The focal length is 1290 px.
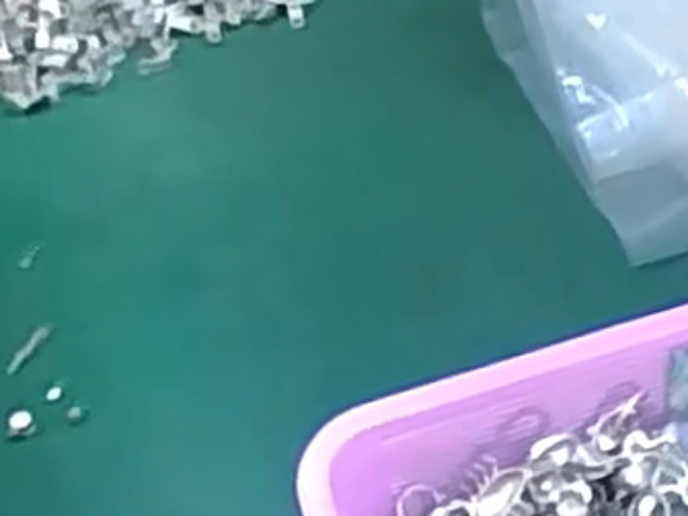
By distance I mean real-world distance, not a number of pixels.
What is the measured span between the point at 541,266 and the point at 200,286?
0.605ft

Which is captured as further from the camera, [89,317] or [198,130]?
[198,130]

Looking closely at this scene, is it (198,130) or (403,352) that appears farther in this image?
(198,130)

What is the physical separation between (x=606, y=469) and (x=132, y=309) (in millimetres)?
278

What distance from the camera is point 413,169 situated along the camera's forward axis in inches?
30.23

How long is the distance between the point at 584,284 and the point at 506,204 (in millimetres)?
66

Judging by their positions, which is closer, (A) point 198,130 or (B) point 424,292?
(B) point 424,292

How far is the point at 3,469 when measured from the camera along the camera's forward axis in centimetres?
68.6

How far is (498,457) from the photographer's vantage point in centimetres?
59.5

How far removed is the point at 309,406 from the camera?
680 millimetres

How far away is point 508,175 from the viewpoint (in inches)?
29.35

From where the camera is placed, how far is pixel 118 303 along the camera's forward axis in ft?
2.398

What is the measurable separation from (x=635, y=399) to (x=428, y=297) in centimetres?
14.7

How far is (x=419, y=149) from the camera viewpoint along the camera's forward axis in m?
0.782

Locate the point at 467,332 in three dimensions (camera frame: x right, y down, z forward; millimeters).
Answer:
(65, 39, 687)

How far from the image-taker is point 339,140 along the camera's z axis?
2.642 ft

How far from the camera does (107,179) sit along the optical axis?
31.46 inches

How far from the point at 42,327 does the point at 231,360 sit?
0.334ft

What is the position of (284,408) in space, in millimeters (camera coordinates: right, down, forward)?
(-29, 77, 679)

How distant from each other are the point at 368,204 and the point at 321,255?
0.044 meters

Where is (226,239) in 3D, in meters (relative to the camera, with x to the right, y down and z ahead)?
(-0.062, -0.010, 0.745)
